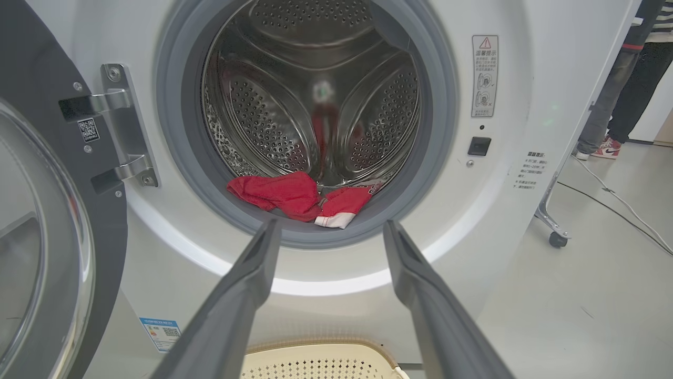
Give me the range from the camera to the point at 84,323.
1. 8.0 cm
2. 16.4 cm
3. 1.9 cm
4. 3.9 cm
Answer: 2
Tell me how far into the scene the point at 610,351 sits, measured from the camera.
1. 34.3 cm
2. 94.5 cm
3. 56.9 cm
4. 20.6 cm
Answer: 3
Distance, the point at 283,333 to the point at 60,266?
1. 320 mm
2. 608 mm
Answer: 1
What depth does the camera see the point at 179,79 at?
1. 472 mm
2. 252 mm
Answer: 2
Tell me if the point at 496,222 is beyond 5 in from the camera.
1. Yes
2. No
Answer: 1
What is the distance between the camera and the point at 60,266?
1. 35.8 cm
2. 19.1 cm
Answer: 2
